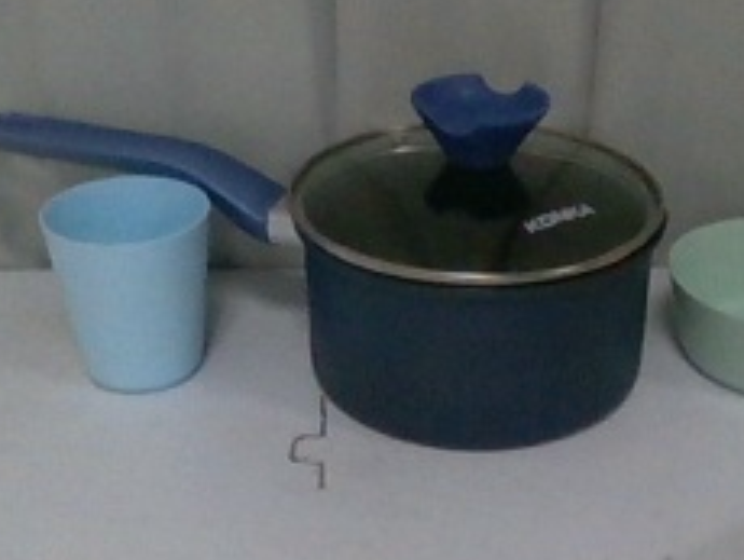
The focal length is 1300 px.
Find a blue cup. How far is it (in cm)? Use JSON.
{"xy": [131, 231], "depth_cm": 61.4}
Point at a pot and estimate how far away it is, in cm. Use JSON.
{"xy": [532, 231], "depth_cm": 54.8}
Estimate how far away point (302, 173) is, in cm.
59.8
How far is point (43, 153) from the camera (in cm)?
63.6
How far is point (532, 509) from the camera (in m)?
0.535
